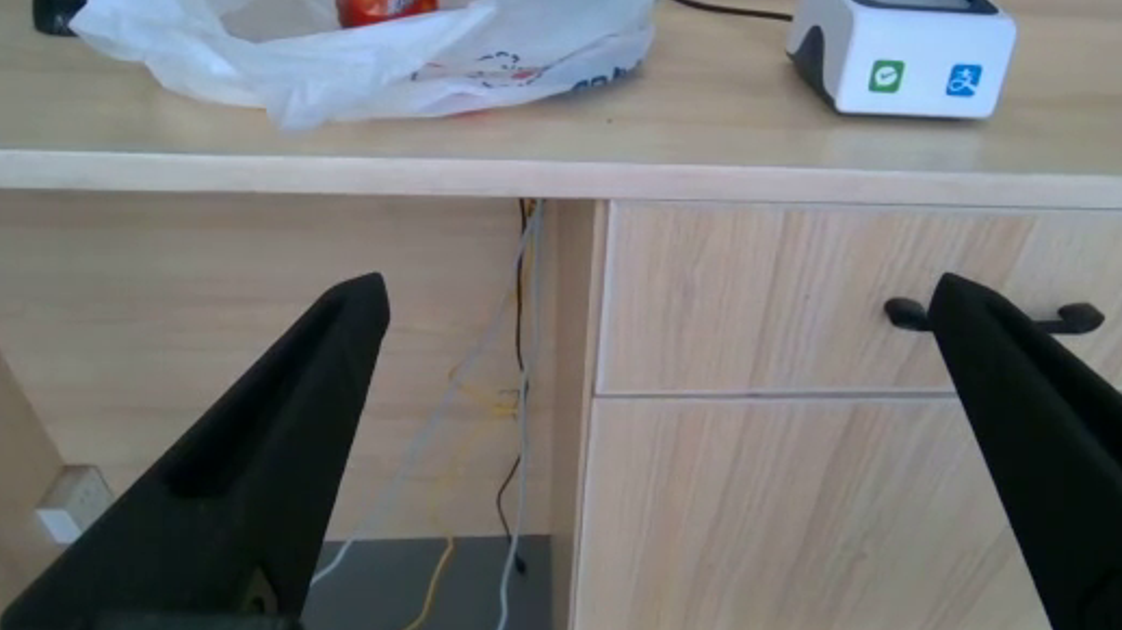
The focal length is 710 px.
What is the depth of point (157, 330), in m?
0.941
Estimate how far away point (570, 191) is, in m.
0.342
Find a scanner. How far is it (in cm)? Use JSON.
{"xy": [899, 35], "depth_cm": 37.4}
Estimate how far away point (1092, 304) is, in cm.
41.7
